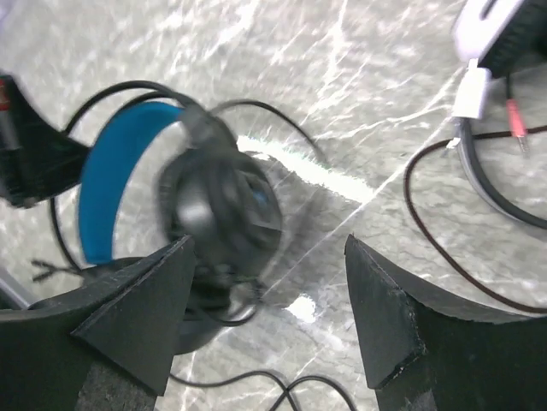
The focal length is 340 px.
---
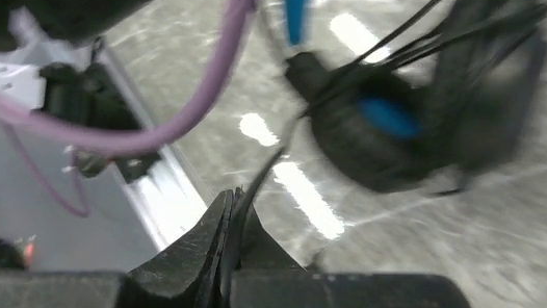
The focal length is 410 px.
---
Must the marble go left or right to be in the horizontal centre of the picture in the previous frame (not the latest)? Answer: left
